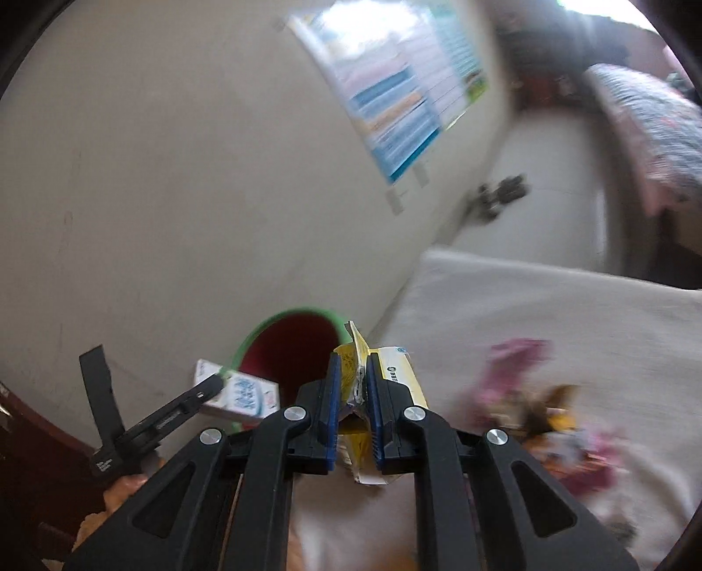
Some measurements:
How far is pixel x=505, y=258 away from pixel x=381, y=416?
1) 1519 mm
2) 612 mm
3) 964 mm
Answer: 3
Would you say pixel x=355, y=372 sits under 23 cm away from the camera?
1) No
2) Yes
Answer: 2
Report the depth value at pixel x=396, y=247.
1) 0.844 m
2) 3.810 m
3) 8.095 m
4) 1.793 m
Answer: 1
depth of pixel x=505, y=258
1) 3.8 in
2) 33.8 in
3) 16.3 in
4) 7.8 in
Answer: 2
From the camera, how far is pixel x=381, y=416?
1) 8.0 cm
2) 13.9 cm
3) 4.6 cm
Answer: 1
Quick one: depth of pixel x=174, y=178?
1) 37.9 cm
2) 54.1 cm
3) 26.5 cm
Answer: 1
